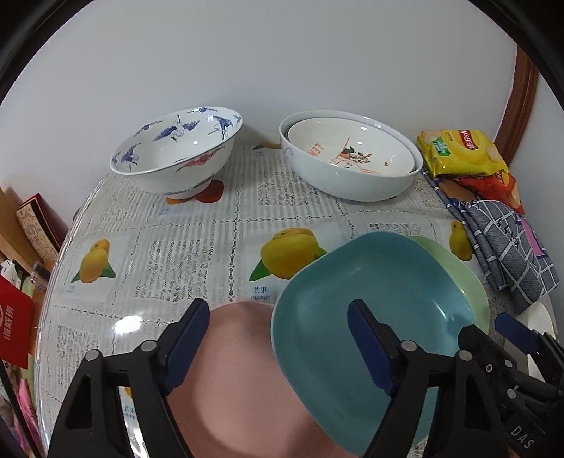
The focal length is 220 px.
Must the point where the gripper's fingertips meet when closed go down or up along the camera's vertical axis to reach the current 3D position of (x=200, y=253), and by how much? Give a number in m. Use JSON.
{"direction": "up", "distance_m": 0.026}

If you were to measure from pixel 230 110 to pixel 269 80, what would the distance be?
8.5 centimetres

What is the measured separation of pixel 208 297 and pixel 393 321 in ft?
0.509

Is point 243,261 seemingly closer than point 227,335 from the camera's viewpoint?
No

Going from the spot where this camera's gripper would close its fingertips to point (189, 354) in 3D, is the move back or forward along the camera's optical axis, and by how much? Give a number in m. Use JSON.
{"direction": "back", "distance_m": 0.049}

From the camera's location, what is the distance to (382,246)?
0.501 feet

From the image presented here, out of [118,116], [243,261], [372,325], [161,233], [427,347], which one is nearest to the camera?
[372,325]

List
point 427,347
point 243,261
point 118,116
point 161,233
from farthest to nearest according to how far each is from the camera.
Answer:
point 118,116 > point 161,233 > point 243,261 > point 427,347

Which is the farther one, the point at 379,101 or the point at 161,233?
the point at 379,101

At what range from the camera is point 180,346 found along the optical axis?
7.4 cm

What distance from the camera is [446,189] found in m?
0.278

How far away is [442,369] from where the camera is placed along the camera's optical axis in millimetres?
52

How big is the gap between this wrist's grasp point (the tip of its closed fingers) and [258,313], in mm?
31

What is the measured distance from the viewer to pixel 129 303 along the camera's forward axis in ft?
0.573

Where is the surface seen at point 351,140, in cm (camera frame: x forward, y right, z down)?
(31.2, 12.0, -17.1)

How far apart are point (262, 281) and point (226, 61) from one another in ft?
1.038

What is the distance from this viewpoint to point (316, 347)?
12.8 cm

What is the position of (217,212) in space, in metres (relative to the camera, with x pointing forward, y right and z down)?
(0.247, -0.072, -0.039)

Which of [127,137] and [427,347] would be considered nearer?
[427,347]

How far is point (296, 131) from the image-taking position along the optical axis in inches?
11.00

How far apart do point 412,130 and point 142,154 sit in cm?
48.7

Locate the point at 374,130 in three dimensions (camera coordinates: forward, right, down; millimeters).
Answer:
(289, 154, -185)

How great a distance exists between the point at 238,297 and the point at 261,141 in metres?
0.276

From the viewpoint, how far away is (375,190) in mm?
212

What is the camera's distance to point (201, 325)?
0.317 feet

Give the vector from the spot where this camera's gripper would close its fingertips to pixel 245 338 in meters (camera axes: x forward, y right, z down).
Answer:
(0.023, -0.025, 0.036)

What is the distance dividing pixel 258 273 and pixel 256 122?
261 mm
